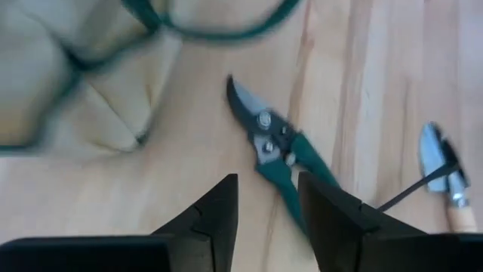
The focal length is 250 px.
In this camera frame, is the pale wooden handle seen at (460, 214) above or below where the gripper is pointing, i.e. should it move up or down?
A. up
B. down
Answer: B
How much further along its pointing direction must the tool tip go to reach the level of the pale wooden handle seen at (460, 214)?
A. 9 cm
B. 4 cm
Answer: A
Lateral offset, tool tip to the pale wooden handle seen at (460, 214)?
A. right: 19 cm
B. left: 19 cm
Answer: A
